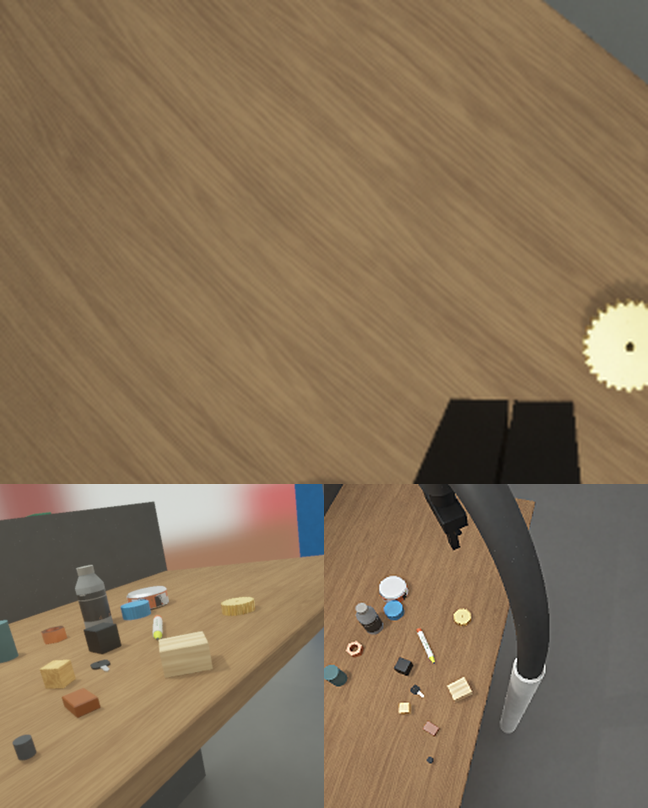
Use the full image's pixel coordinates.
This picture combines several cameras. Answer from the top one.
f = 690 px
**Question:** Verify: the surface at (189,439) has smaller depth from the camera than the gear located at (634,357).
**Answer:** No.

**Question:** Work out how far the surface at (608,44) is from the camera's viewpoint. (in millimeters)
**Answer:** About 1204 mm.

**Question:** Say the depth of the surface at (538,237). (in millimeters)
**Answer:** About 390 mm.

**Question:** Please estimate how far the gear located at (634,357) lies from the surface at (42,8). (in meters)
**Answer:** About 0.494 m.

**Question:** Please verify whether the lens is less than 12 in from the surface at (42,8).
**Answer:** No.

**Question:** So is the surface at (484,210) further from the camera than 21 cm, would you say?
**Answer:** Yes.

